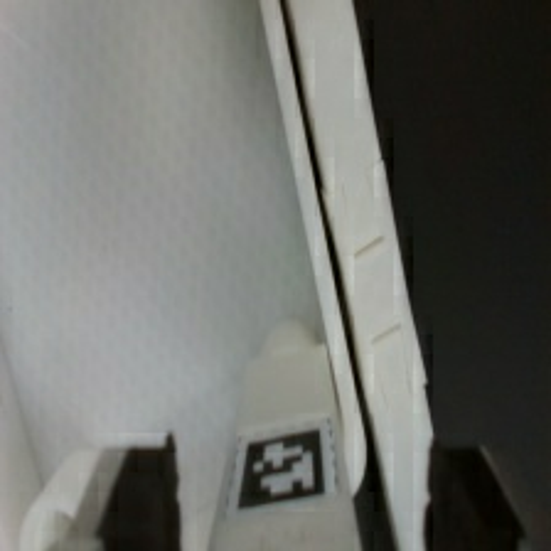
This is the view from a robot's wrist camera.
depth to the spot at pixel [456, 77]: 16.2 centimetres
depth at the spot at pixel [448, 239]: 16.9 centimetres
lens-to-spot at pixel [357, 43] distance: 13.7 centimetres
range to the spot at pixel [323, 274]: 14.1 centimetres
extra camera distance the spot at pixel [318, 60] compared to the spot at pixel [303, 495]: 5.7 centimetres
estimated depth of the spot at pixel [461, 102]: 16.3 centimetres
